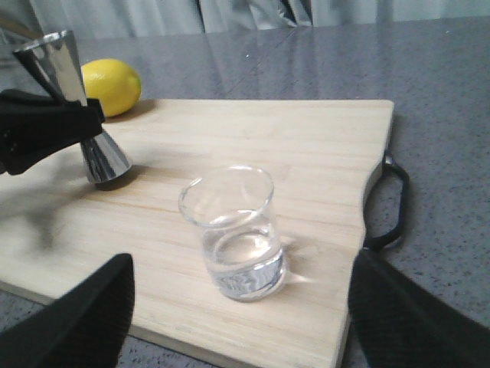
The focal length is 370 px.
Q: Closer to the jaws, the jigger located at (x=103, y=157) or is it the yellow lemon located at (x=112, y=85)?
A: the jigger
